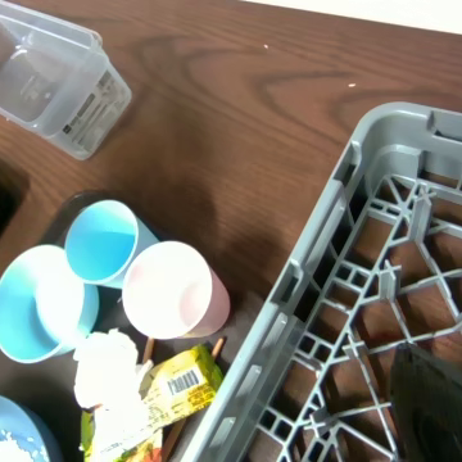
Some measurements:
If a divider were set up midway between the light-blue cup at pixel (x=46, y=303) and the pale pink cup at pixel (x=175, y=293), which compartment would the light-blue cup at pixel (x=46, y=303) end up in, from the camera's view: right or left?
=> Left.
Someone directly behind the camera, looking where it looks, wants to face the small light-blue bowl at pixel (x=0, y=417). Should they turn left or right?
=> Left.
Hauling the light-blue cup at pixel (x=46, y=303) over to the pale pink cup at pixel (x=175, y=293), which side of the light-blue cup at pixel (x=46, y=303) is the leading side, left or right?
=> Right.
Would shoving the small light-blue bowl at pixel (x=0, y=417) leftward bring it closer to the middle of the picture?
=> No.
